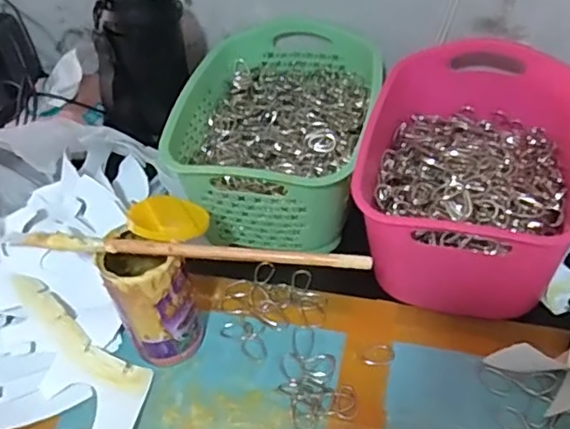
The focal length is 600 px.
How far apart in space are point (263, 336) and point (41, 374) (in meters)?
0.195

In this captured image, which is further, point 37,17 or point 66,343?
point 37,17

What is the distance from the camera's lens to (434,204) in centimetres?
54.1

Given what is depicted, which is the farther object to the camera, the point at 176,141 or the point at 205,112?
the point at 205,112

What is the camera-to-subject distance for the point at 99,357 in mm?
525

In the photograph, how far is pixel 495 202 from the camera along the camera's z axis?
548 millimetres

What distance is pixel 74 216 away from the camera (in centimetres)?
61.8

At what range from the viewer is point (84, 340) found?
529 millimetres

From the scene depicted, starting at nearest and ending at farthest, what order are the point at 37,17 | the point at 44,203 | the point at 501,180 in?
the point at 501,180, the point at 44,203, the point at 37,17

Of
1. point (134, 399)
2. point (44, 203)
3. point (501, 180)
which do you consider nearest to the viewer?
point (134, 399)

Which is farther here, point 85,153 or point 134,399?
point 85,153

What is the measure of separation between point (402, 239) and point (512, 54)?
259 mm

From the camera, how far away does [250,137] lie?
65.2cm

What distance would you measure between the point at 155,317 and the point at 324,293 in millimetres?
172

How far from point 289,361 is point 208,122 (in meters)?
0.283

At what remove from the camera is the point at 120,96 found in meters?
0.666

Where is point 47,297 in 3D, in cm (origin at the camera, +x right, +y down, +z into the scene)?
(-21.7, 7.6, 54.4)

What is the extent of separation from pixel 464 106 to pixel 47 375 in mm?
500

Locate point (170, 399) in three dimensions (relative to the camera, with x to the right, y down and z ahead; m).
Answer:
(-0.098, 0.157, 0.503)

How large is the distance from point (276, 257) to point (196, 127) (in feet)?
0.811

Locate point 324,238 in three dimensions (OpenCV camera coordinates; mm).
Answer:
(39, 23, 583)

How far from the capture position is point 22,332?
52.8 cm

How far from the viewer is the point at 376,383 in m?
0.497
